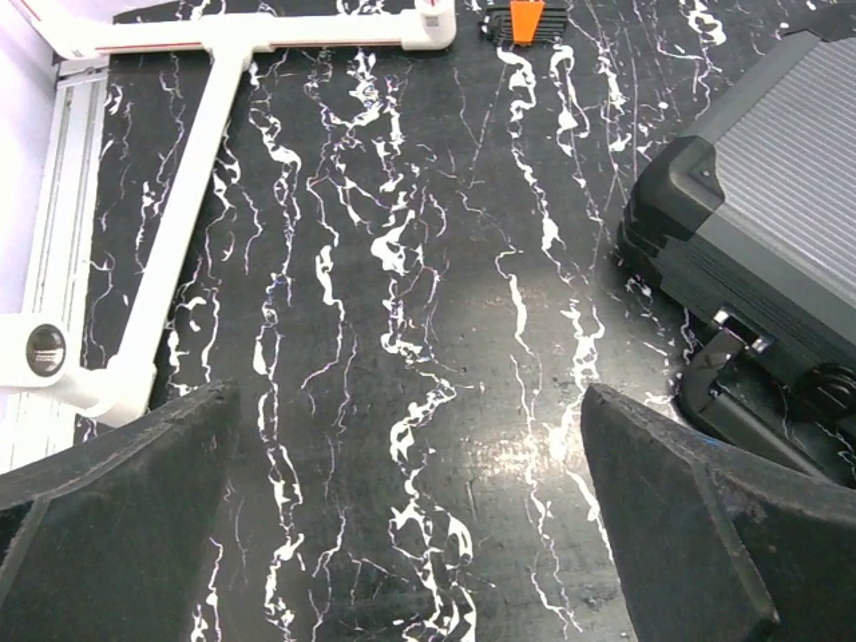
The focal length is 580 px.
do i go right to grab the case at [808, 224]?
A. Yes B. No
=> A
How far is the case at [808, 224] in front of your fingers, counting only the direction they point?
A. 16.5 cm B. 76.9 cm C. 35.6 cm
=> A
